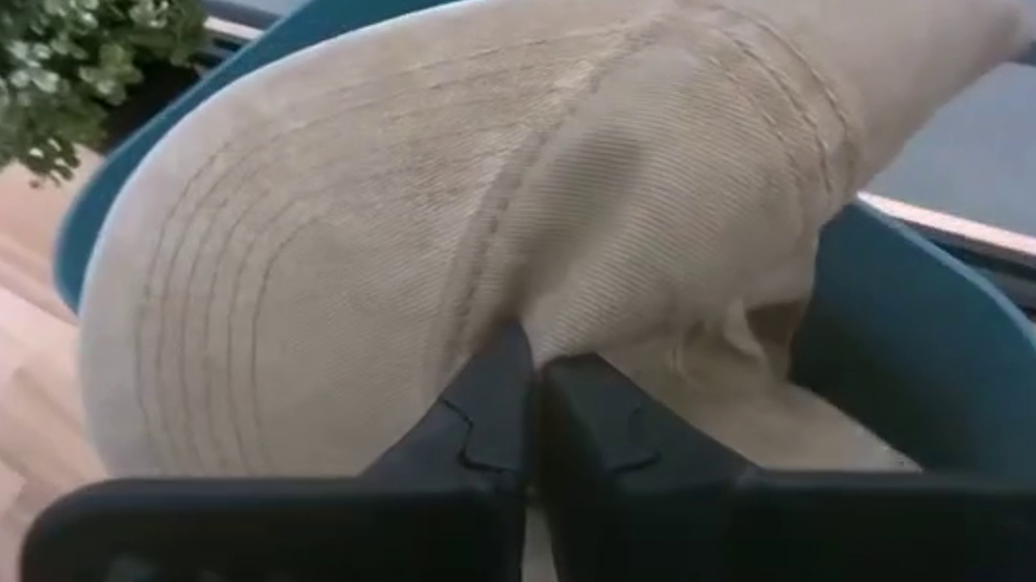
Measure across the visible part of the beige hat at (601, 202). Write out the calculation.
True size ≈ 17.5 cm
Endpoints: (83, 342), (930, 114)
Apparent size = √((930 - 83)² + (342 - 114)²) = 877 px
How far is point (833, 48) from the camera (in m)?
0.10
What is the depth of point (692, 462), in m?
0.06
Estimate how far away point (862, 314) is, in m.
0.20
